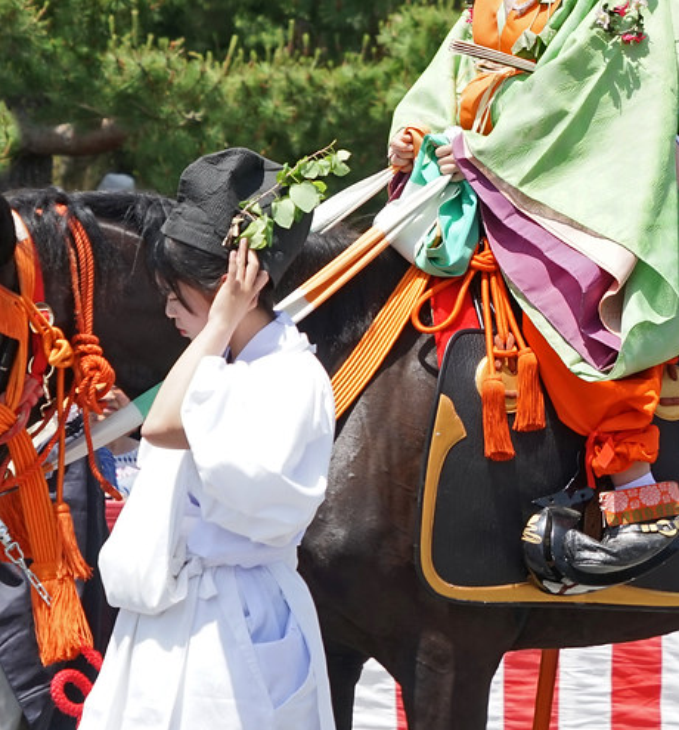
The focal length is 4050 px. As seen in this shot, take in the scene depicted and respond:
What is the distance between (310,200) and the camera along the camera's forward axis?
7.18 m

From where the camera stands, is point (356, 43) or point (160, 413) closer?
point (160, 413)

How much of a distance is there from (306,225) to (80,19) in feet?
38.0

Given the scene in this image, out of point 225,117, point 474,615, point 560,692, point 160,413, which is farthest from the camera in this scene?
point 225,117

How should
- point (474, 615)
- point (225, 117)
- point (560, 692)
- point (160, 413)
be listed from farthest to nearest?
point (225, 117) → point (560, 692) → point (474, 615) → point (160, 413)

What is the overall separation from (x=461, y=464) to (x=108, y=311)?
767mm

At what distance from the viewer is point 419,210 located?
8.25 m

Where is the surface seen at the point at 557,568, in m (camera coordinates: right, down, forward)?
(0.43, 0.40, 8.00)

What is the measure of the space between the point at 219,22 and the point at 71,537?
1399 cm

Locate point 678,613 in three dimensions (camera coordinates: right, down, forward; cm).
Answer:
(72, 53, 856)

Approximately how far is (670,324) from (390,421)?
0.61m

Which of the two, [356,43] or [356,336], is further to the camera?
[356,43]

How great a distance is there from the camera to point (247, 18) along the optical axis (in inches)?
821

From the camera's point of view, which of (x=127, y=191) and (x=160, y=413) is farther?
(x=127, y=191)

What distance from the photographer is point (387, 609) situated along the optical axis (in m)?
8.12

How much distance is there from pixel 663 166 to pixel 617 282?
0.33 metres

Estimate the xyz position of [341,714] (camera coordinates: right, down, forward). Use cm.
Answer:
(0, 74, 859)

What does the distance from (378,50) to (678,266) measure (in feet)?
41.1

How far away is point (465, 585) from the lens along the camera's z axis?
8056mm

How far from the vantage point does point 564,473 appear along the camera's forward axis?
823cm

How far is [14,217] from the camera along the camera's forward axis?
25.4ft

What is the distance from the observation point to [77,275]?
7.99 meters

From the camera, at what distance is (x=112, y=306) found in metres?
8.10
